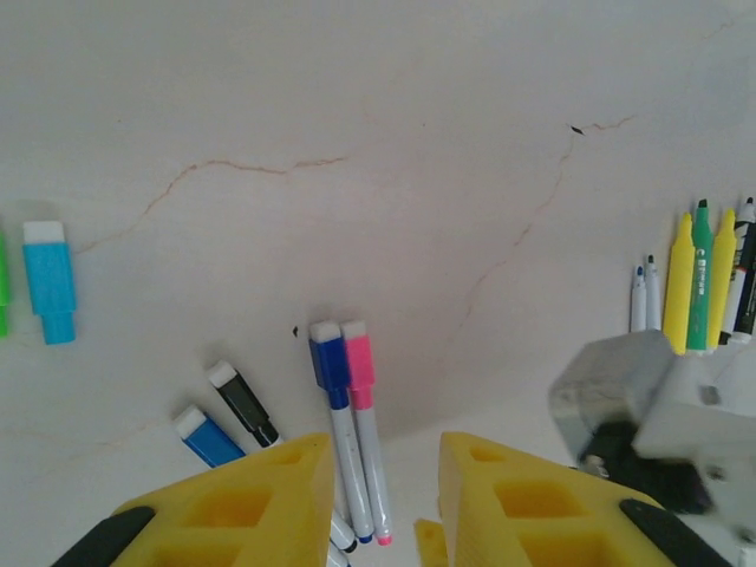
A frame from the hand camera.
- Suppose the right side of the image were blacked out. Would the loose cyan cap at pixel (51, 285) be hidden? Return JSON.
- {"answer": "no"}
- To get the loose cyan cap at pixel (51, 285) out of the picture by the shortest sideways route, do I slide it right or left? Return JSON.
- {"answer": "left"}
